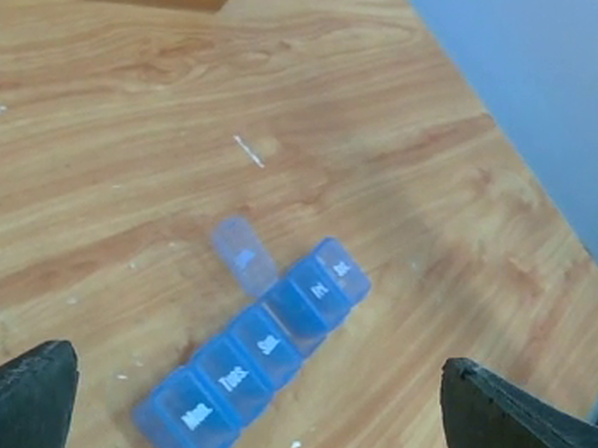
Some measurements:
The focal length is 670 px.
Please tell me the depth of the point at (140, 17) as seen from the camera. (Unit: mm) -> 425 millimetres
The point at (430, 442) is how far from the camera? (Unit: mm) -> 390 millimetres
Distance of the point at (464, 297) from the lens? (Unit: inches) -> 19.6 inches
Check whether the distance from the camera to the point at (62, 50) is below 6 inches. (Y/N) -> N
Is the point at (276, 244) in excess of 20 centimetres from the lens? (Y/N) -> Y
